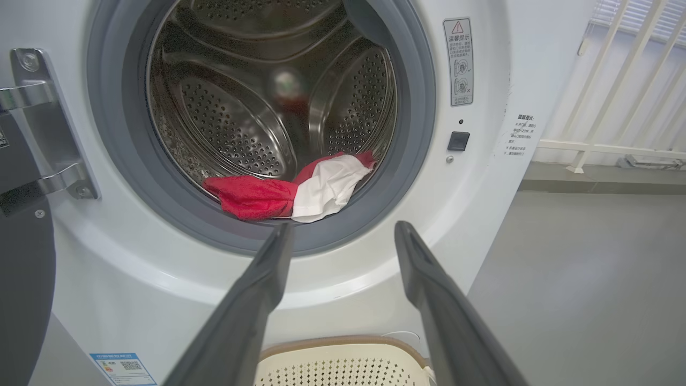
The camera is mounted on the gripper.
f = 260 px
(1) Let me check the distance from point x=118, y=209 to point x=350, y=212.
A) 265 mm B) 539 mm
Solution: A) 265 mm
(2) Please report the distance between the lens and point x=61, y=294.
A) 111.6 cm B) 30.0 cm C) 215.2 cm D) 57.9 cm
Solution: B) 30.0 cm
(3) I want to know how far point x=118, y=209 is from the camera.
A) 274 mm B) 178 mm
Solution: A) 274 mm
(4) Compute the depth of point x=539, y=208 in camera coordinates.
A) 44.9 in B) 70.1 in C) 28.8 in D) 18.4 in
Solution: A) 44.9 in
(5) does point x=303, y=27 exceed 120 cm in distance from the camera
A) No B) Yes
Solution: A) No
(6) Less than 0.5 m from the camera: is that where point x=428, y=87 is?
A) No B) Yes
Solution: B) Yes
